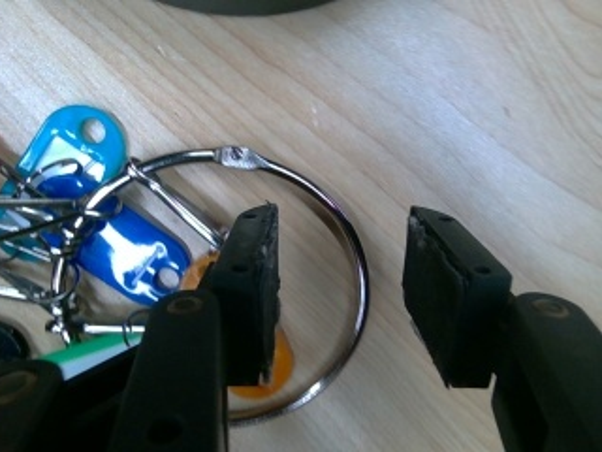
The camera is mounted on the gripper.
From where the picture was taken, point 315,370 is about 130 millimetres away.
From where the picture was taken, point 548,104 is about 120 millimetres away.
From where the picture was taken, point 100,242 is about 114 millimetres away.
From where the picture was taken, point 463,360 is about 76 millimetres away.
From where the picture was taken, point 237,411 is about 130 millimetres away.
From where the picture was taken, point 260,228 is about 87 millimetres away.
